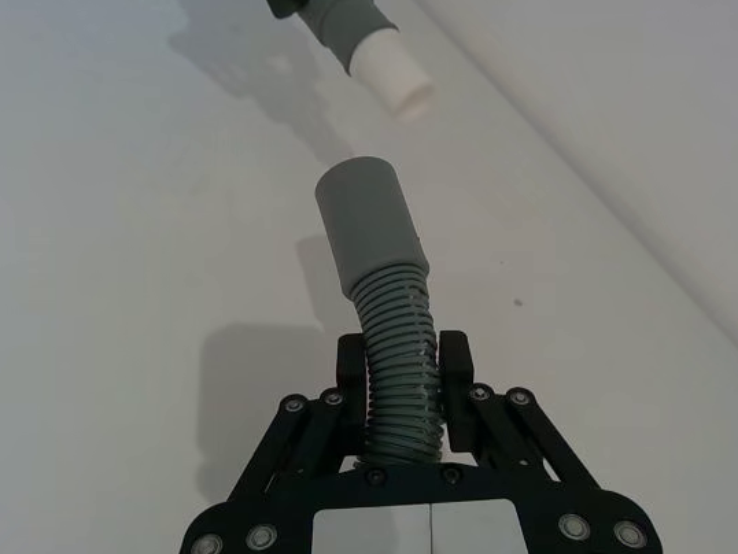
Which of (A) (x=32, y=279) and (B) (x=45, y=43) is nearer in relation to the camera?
(A) (x=32, y=279)

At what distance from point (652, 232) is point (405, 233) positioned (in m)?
0.296

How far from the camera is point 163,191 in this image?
260 mm

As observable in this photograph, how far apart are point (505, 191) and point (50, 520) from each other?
293 mm

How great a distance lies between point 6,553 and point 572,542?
16.3 centimetres

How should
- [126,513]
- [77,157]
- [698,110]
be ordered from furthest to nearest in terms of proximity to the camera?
[698,110] → [77,157] → [126,513]

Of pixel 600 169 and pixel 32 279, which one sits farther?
pixel 600 169

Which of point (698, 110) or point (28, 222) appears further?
point (698, 110)

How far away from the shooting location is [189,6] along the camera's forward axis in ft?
1.128

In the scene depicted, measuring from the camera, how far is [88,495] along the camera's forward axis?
0.575 ft

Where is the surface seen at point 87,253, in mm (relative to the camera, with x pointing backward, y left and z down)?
(-227, 117, -10)

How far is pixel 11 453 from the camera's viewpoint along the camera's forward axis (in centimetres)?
17.5

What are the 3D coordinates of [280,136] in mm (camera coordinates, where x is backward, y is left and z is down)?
(-306, 49, -79)

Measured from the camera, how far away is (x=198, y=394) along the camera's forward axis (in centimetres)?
20.7

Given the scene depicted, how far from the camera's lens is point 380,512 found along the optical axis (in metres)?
0.109

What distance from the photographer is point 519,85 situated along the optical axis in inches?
17.42

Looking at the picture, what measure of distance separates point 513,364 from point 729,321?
0.196m

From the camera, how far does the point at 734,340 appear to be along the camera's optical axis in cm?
35.2

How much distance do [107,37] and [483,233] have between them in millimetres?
238

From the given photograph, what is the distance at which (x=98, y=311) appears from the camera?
0.700 ft

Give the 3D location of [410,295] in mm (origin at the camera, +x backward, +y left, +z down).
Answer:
(-167, -13, 6)

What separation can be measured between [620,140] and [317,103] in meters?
0.224

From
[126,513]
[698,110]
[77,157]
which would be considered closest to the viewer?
[126,513]
